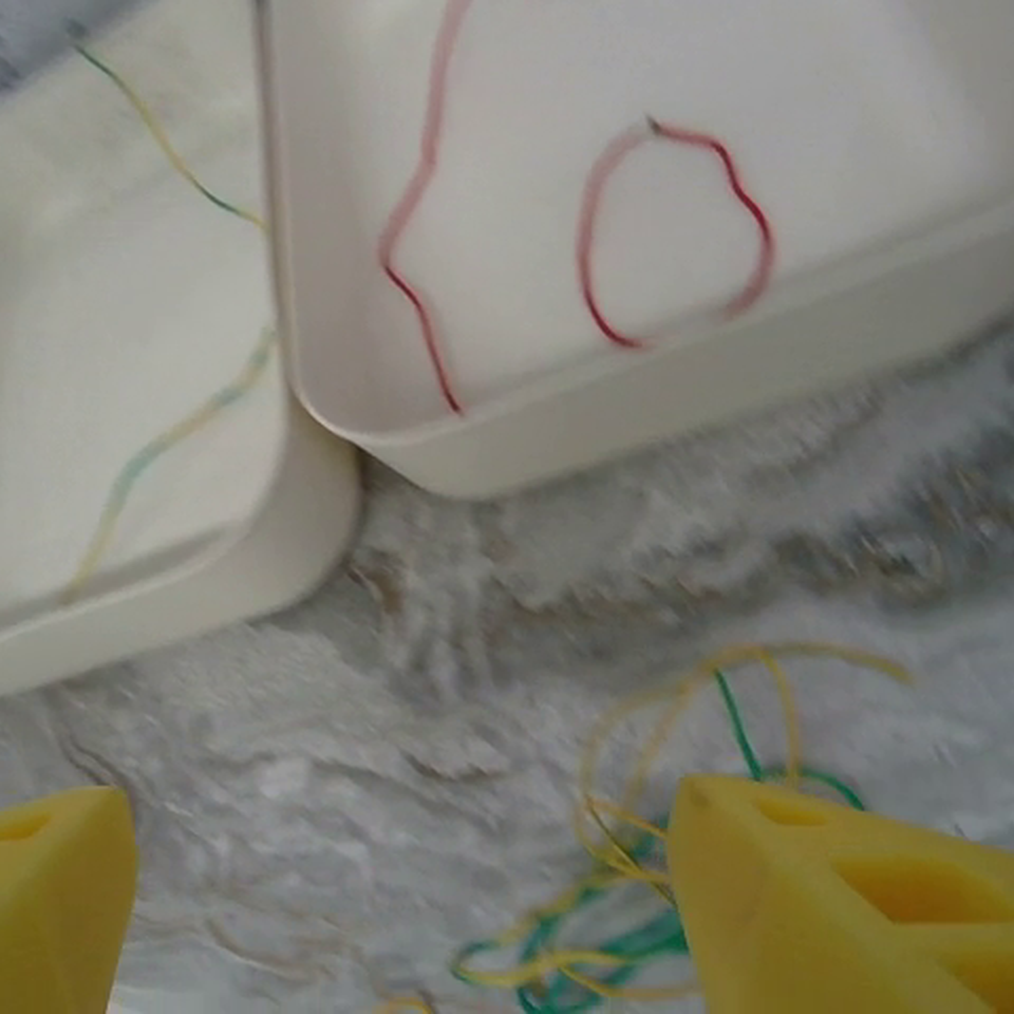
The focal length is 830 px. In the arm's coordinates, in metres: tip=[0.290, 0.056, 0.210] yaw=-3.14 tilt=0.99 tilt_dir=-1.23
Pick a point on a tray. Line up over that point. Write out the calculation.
Tray: at (892, 132)
Where the gripper would land: (698, 878)
Error right in the picture: about 0.117 m
Error up in the picture: about 0.254 m
Picture right, in the arm's axes = (cos(yaw), sin(yaw)) = (cos(-3.14), sin(-3.14)) = (-1.000, -0.002)
Picture up, in the arm's axes = (-sin(yaw), cos(yaw)) = (0.002, -1.000)
Move = error right * picture right + error up * picture up = 0.117 * (-1.000, -0.002) + 0.254 * (0.002, -1.000) = (-0.116, -0.254) m
Target = tip + move = (0.290, 0.056) + (-0.116, -0.254) = (0.174, -0.198) m
Length of the move = sqrt((-0.116)^2 + (-0.254)^2) = 0.279 m
Lined up before the move (within 0.02 m)? 0.279 >= 0.02, so no
